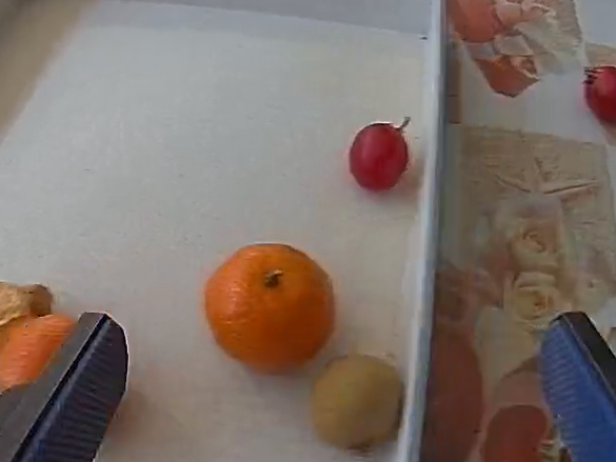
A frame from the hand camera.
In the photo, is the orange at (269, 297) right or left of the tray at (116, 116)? Right.
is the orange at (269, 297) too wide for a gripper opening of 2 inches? Nope.
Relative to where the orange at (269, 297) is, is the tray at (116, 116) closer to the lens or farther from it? Farther.
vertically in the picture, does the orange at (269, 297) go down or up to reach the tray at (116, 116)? Up.
